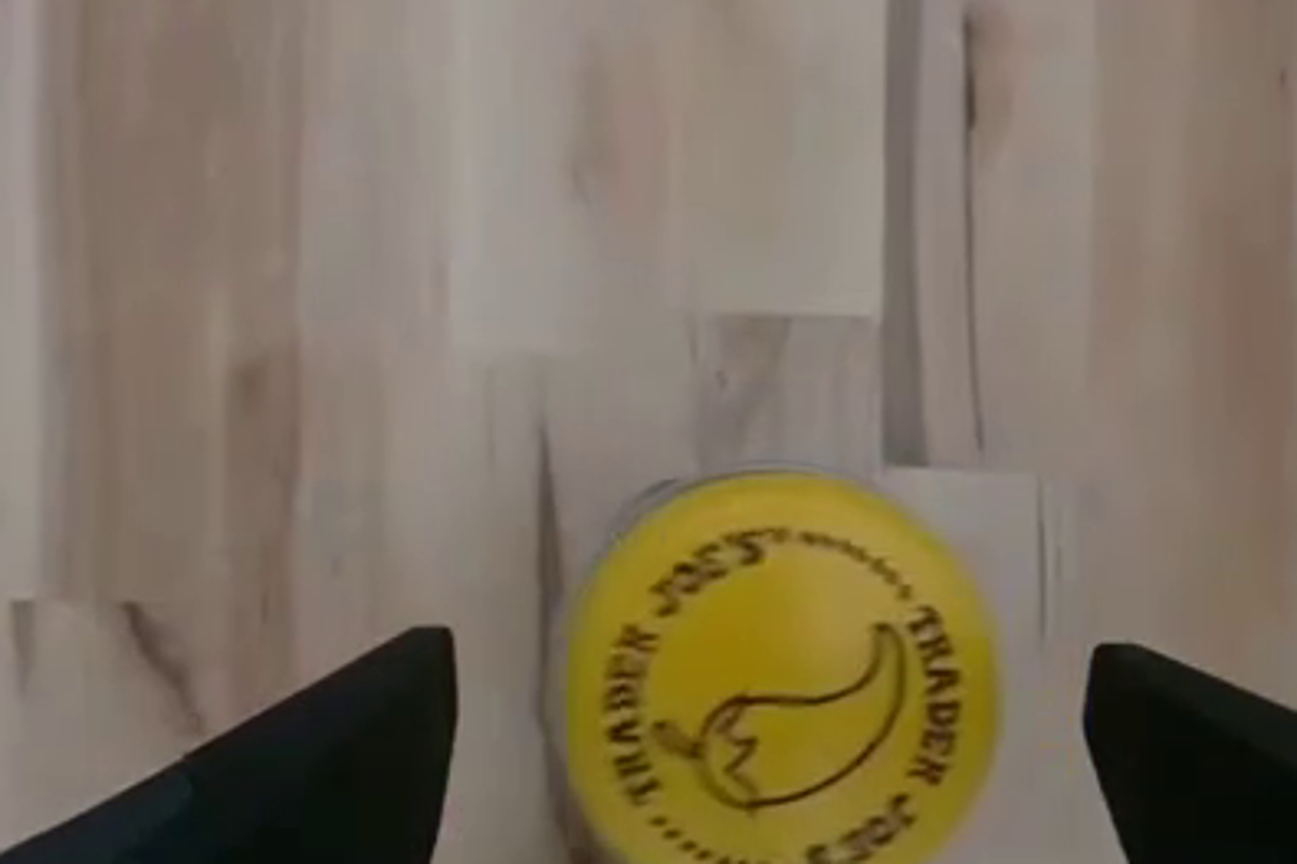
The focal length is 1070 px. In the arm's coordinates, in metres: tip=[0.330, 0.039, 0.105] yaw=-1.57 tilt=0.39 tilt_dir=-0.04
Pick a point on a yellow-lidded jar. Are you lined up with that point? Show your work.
Yellow-lidded jar: pixel (779, 694)
Going straight down, the gripper lands at: (780, 678)
Gap right in the picture ≈ 0.000 m
Gap up in the picture ≈ -0.002 m
Picture right, in the arm's axes = (cos(yaw), sin(yaw)) = (cos(-1.57), sin(-1.57)) = (0.001, -1.000)
Picture up, in the arm's axes = (-sin(yaw), cos(yaw)) = (1.000, 0.001)
Move = gap right × picture right + gap up × picture up = 0.000 × (0.001, -1.000) + (-0.002) × (1.000, 0.001) = (-0.002, 0.000) m
Target = tip + move = (0.330, 0.039) + (-0.002, 0.000) = (0.328, 0.039) m
Distance to move = √((-0.002)² + 0.000²) = 0.002 m
Lined up (within 0.02 m)? 0.002 < 0.02, so yes
